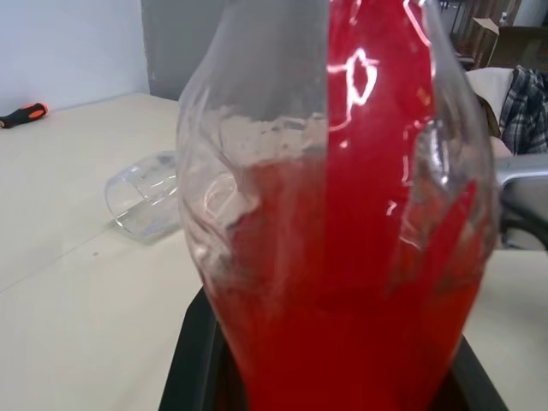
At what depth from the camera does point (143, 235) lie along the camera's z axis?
33.2cm

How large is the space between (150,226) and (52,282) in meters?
0.099

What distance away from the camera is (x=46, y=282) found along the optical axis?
27.3 cm

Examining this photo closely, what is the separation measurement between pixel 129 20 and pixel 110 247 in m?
0.729

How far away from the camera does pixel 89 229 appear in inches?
13.24

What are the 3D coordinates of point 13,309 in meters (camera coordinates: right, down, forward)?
(-0.192, 0.076, 0.248)

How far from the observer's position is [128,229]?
34.0 centimetres

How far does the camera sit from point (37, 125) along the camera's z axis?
1.940 feet

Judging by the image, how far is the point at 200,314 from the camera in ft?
0.223

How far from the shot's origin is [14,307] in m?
0.249

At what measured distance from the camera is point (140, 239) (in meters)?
0.327

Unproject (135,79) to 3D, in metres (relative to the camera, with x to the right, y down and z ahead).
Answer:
(-0.364, -0.339, 0.888)

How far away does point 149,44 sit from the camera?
804 millimetres

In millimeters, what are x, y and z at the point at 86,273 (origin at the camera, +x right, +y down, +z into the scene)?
(-158, 56, 285)
